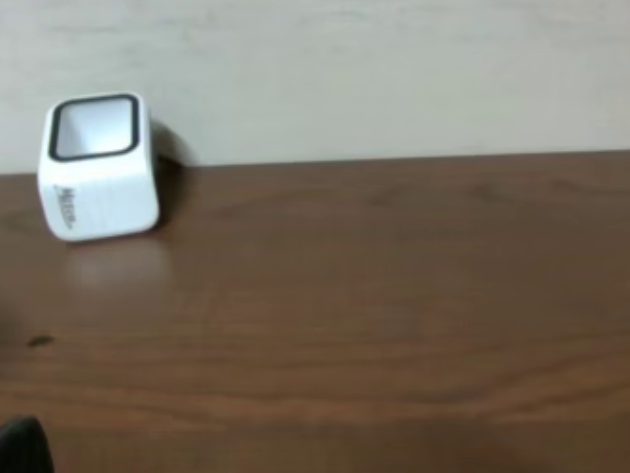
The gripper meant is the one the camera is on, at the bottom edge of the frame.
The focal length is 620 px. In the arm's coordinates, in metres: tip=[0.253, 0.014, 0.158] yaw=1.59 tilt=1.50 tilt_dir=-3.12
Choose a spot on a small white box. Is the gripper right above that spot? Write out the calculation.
Small white box: pixel (95, 161)
Going straight down, the gripper lands: below the picture
Offset right in the picture ~ -0.203 m
Offset up in the picture ~ 0.375 m
Picture right, in the arm's axes = (cos(yaw), sin(yaw)) = (cos(1.59), sin(1.59)) = (-0.019, 1.000)
Picture up, in the arm's axes = (-sin(yaw), cos(yaw)) = (-1.000, -0.019)
Move = offset right * picture right + offset up * picture up = -0.203 * (-0.019, 1.000) + 0.375 * (-1.000, -0.019) = (-0.371, -0.210) m
New position = tip + move = (0.253, 0.014) + (-0.371, -0.210) = (-0.118, -0.196) m
Distance to move = sqrt((-0.371)**2 + (-0.210)**2) = 0.426 m
Lined up (within 0.02 m)? 0.426 >= 0.02, so no
